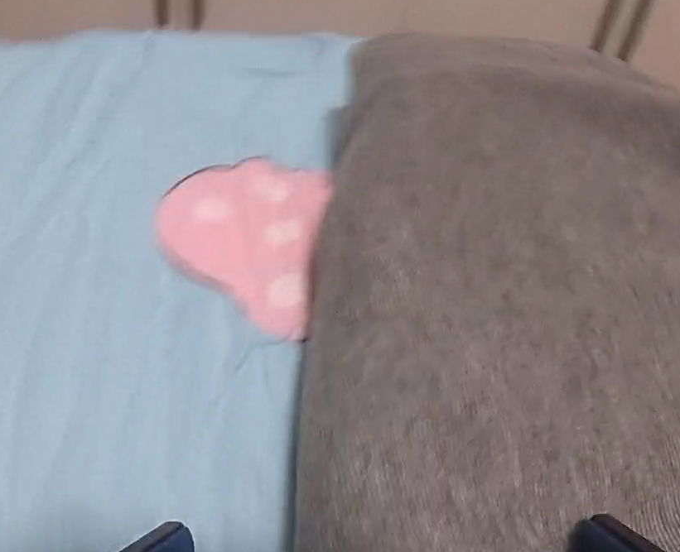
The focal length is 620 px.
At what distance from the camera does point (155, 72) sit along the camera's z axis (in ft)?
1.261

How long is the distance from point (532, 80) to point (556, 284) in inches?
4.94

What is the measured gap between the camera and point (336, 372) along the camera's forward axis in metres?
0.184

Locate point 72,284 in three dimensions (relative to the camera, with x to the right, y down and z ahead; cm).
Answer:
(-12.0, 0.0, 26.0)

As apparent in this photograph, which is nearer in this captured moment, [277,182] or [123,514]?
[123,514]

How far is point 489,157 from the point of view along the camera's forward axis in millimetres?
254

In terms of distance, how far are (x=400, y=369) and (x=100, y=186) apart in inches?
8.00

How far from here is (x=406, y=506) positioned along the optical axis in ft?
0.488

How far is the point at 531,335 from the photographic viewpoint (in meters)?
0.193

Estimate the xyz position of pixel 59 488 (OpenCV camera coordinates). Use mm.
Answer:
(-102, 72, 196)

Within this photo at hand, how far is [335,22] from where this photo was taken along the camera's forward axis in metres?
1.311

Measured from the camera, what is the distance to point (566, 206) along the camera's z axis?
9.35 inches

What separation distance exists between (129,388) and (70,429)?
28 millimetres

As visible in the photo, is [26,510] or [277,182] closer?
[26,510]

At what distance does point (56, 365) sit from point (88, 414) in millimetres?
28

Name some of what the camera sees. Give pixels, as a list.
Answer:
- grey pants [630,329]

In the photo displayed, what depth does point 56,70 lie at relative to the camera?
1.246ft

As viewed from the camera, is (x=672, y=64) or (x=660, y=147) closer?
(x=660, y=147)
